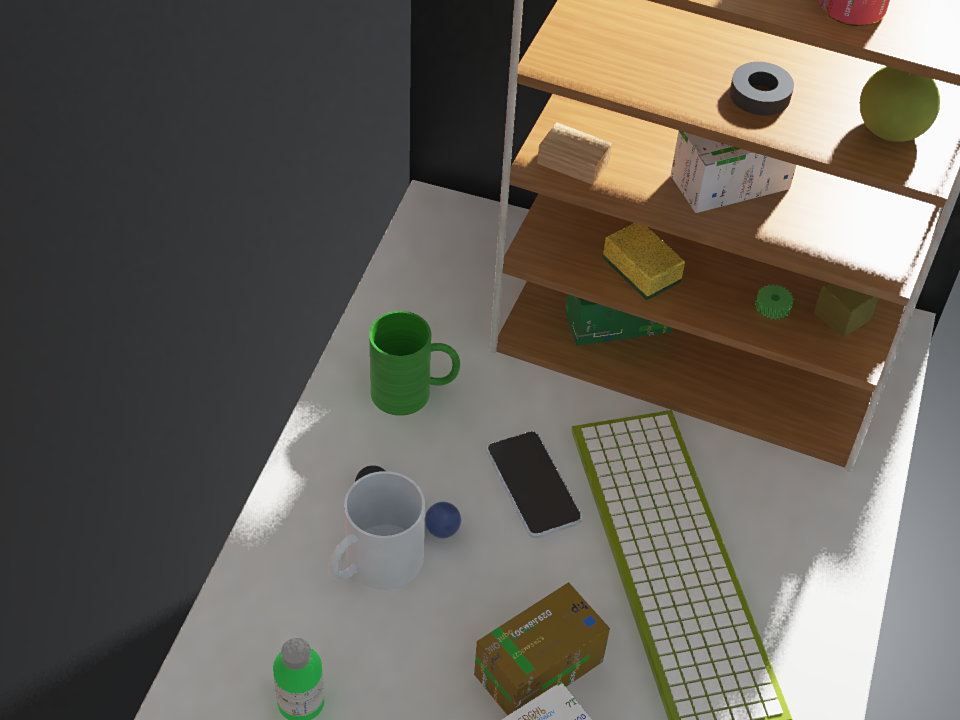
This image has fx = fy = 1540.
Let me know the depth of the box at [541, 649]. [meters] Tell me briefly. Answer: Roughly 1.63 m from the viewpoint.
The point at [576, 125] — depth? [meters] Tell me briefly. Answer: Roughly 1.81 m from the viewpoint.
How far is the cube at [844, 308] from where the picture was taken? [meters] Tell me briefly. Answer: Looks like 1.79 m.
Say which is nearer to the lens: the point at [751, 399] or the point at [93, 66]. Tell me briefly. Answer: Pretty sure it's the point at [751, 399].
Pick the nearer of the point at [703, 363] and the point at [415, 545]. Tell me briefly. Answer: The point at [415, 545] is closer to the camera.
Okay, the point at [546, 364] versus the point at [917, 107]: which one's closer to the camera? Tell me briefly. Answer: The point at [917, 107] is nearer the lens.
